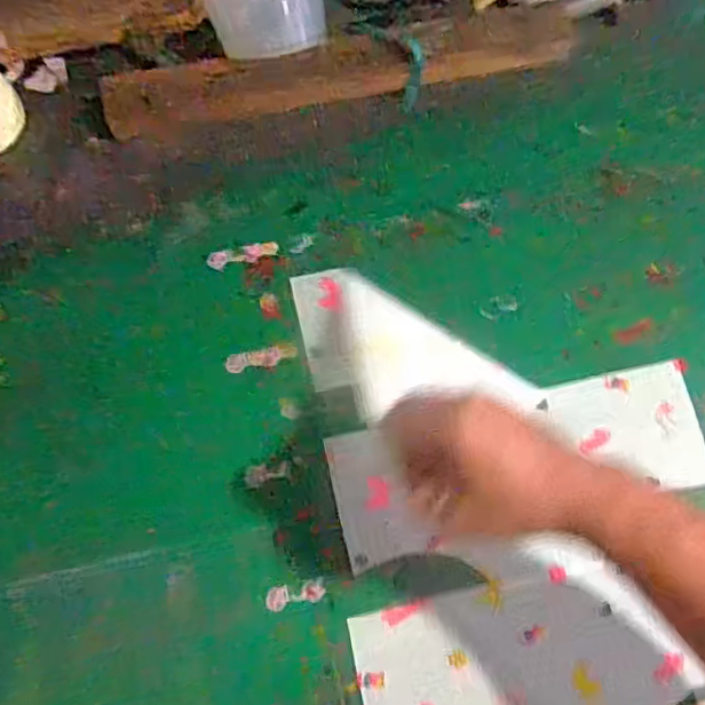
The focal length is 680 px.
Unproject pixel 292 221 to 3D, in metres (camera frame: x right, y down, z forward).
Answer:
(-0.050, -0.115, 0.670)

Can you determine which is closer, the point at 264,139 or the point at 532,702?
the point at 532,702

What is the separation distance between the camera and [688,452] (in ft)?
1.716

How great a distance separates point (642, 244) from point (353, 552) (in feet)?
1.237

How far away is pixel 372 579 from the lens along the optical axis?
1.716 ft

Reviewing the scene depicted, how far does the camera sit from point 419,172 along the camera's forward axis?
0.674m

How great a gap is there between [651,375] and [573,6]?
0.394m

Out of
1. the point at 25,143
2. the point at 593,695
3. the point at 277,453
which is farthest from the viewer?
the point at 25,143

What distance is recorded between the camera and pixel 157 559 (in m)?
0.559

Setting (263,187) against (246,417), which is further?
(263,187)

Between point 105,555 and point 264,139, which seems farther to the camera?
point 264,139

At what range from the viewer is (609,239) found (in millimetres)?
617

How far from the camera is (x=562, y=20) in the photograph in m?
0.711

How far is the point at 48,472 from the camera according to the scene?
1.971ft

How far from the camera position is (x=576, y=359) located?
57.4 centimetres

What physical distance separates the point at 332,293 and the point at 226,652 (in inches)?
11.97

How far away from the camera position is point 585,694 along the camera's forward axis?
1.513 feet

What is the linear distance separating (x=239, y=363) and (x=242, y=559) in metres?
0.169

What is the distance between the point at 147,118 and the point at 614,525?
568mm

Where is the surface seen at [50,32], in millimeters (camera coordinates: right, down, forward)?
(-282, -301, 788)

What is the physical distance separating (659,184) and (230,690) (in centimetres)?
58.4

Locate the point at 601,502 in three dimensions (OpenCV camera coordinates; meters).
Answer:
(0.144, 0.086, 0.370)

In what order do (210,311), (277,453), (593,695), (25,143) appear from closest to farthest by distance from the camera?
(593,695)
(277,453)
(210,311)
(25,143)
